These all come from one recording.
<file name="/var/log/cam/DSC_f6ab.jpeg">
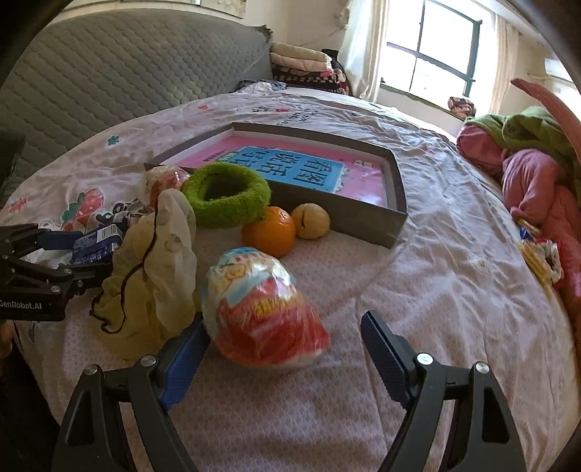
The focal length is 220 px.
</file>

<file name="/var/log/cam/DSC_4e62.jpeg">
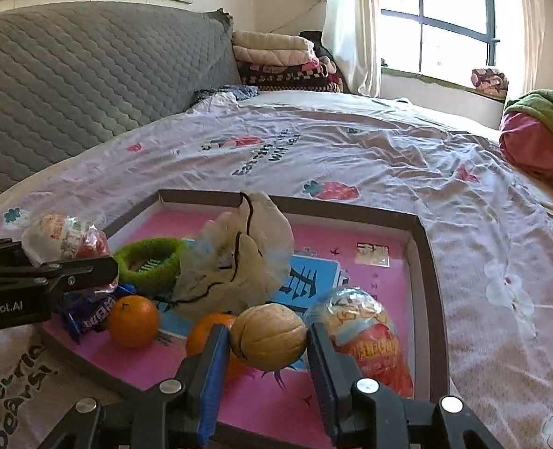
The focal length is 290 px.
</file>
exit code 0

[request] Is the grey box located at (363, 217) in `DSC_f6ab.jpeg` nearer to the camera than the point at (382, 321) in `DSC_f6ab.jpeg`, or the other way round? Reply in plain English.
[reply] The point at (382, 321) in `DSC_f6ab.jpeg` is nearer the lens.
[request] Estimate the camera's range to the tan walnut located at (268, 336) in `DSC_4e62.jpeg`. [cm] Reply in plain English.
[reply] It's 10.3 cm away.
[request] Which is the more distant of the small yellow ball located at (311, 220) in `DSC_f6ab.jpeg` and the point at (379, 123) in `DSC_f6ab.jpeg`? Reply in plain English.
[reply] That's the point at (379, 123) in `DSC_f6ab.jpeg`.
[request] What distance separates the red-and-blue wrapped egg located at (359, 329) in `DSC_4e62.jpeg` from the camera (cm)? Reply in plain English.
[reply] 12.1 cm or so.
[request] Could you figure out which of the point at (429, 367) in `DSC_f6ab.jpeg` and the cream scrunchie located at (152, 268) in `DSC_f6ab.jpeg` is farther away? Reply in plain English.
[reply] The cream scrunchie located at (152, 268) in `DSC_f6ab.jpeg` is further.
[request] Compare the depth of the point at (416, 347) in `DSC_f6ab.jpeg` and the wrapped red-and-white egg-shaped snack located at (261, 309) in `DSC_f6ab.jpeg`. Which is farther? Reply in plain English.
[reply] The point at (416, 347) in `DSC_f6ab.jpeg` sits farther back.
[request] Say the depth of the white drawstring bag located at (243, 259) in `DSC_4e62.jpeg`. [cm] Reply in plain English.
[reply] Around 18.3 cm.
